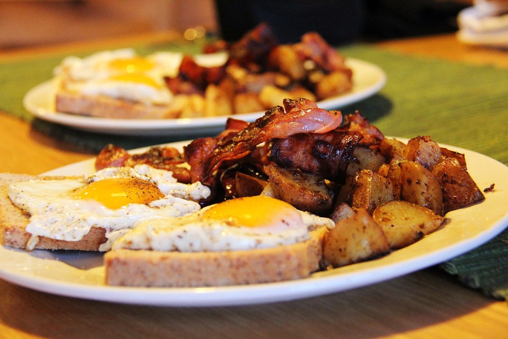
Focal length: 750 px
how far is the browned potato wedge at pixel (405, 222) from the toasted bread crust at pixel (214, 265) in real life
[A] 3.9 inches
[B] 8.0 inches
A
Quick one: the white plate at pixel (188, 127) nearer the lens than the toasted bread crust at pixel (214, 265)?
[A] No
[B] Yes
A
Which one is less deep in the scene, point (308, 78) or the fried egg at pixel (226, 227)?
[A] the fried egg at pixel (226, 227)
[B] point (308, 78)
A
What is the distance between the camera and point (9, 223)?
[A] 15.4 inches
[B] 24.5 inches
A
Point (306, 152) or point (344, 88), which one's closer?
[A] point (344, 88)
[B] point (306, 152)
B
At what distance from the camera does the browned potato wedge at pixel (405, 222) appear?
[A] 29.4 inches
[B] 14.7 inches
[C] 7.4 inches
B
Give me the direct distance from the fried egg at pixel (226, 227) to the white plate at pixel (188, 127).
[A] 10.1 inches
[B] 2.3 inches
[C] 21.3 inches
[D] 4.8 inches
A
